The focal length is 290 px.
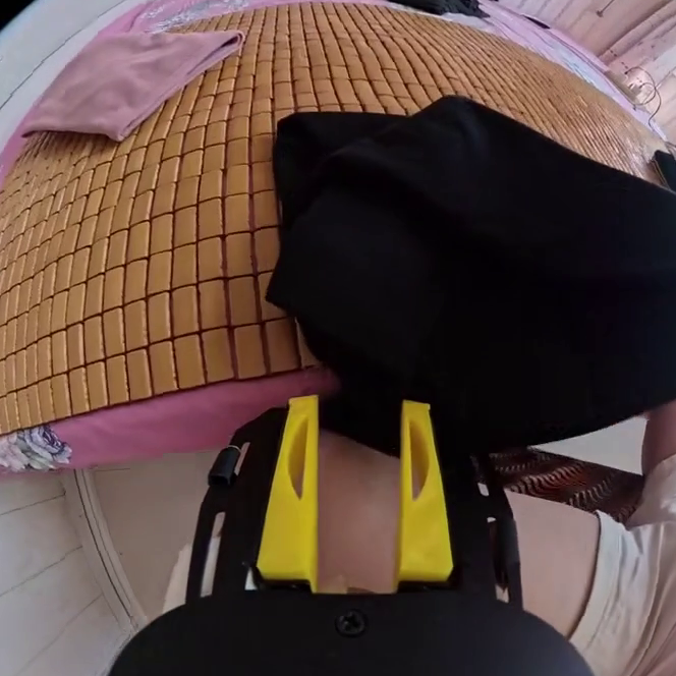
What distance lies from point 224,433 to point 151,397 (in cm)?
6.7

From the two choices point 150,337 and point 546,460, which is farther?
point 546,460

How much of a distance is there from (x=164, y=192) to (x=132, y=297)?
10.8 centimetres

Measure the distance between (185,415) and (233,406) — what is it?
4.2 cm

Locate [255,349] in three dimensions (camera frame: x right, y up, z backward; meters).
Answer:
(-0.061, -0.007, -0.209)

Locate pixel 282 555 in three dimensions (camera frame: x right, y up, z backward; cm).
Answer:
(-1.4, -5.0, -5.4)

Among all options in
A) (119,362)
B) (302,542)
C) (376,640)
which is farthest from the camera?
(119,362)

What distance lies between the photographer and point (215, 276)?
0.723 feet

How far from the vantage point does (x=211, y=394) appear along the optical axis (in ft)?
0.67

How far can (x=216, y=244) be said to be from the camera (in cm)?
22.6

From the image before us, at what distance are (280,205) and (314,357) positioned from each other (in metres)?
0.14

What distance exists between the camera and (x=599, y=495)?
0.26 meters

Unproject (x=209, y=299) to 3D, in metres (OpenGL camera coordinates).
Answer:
(-0.100, 0.032, -0.215)

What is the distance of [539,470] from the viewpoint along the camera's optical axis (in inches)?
15.80

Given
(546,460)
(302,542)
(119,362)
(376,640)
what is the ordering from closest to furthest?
(376,640), (302,542), (119,362), (546,460)

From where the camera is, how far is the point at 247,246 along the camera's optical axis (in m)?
0.23

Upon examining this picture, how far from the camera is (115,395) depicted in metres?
0.20

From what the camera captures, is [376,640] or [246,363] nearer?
[376,640]

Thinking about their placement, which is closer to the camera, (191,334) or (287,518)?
(287,518)

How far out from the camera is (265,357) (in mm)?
208

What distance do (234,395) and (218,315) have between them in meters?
0.06

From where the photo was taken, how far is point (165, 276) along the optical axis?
21.8cm

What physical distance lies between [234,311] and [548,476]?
1.739ft
